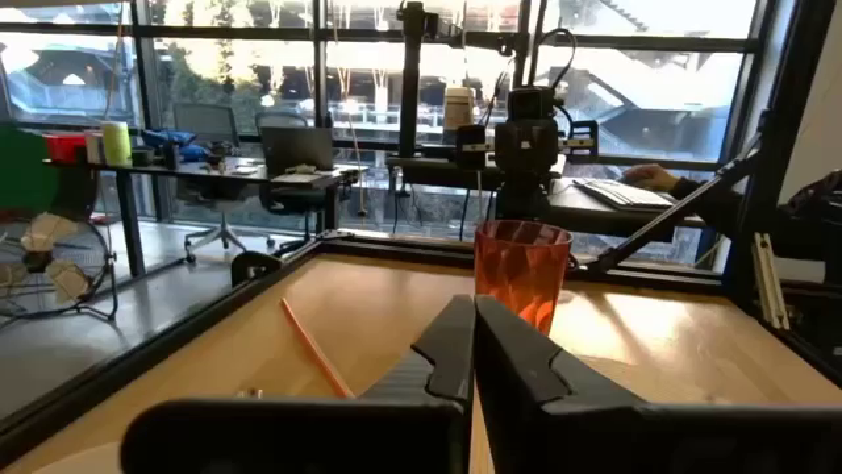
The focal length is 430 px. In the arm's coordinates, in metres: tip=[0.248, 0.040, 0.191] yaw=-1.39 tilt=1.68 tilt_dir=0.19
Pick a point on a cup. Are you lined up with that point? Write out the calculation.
Cup: at (521, 249)
Where the gripper would land, going straight down: below the picture
Offset right in the picture ~ 0.083 m
Offset up in the picture ~ 0.286 m
Picture right, in the arm's axes = (cos(yaw), sin(yaw)) = (cos(-1.39), sin(-1.39)) = (0.180, -0.984)
Picture up, in the arm's axes = (-sin(yaw), cos(yaw)) = (0.984, 0.180)
Move = offset right * picture right + offset up * picture up = 0.083 * (0.180, -0.984) + 0.286 * (0.984, 0.180) = (0.296, -0.030) m
New position = tip + move = (0.248, 0.040) + (0.296, -0.030) = (0.544, 0.010) m
Length of the move = sqrt(0.296**2 + (-0.030)**2) = 0.298 m
Lined up (within 0.02 m)? 0.298 >= 0.02, so no
